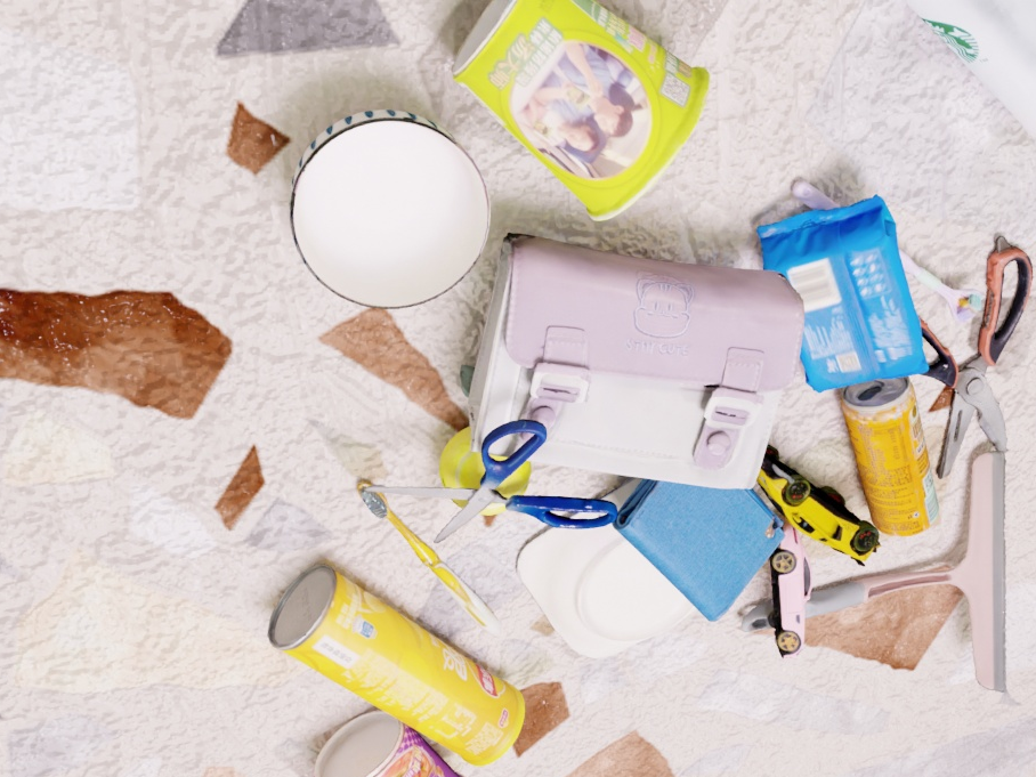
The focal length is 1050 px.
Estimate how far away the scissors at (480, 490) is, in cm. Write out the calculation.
Opposite edges: (362, 488), (617, 515)
True size parallel to the image plane ≈ 17.1 cm
Size in pixels = sqrt((617 - 362)^2 + (515 - 488)^2) = 256 px
Depth = focal length * true size / size in pixels = 1050 * 17.1 / 256 = 70.1 cm
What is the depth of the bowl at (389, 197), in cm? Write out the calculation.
Opposite edges: (289, 209), (490, 209)
True size parallel to the image plane ≈ 12.1 cm
Size in pixels = 490 - 289 = 201 px
Depth = focal length * true size / size in pixels = 1050 * 12.1 / 201 = 63.2 cm
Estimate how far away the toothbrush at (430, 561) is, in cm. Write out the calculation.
Opposite edges: (360, 480), (496, 633)
True size parallel to the image plane ≈ 15.7 cm
Size in pixels = sqrt((496 - 360)^2 + (633 - 480)^2) = 205 px
Depth = focal length * true size / size in pixels = 1050 * 15.7 / 205 = 80.4 cm
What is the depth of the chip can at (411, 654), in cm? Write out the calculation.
Opposite edges: (282, 594), (518, 736)
True size parallel to the image plane ≈ 21.3 cm
Size in pixels = sqrt((518 - 282)^2 + (736 - 594)^2) = 275 px
Depth = focal length * true size / size in pixels = 1050 * 21.3 / 275 = 81.3 cm
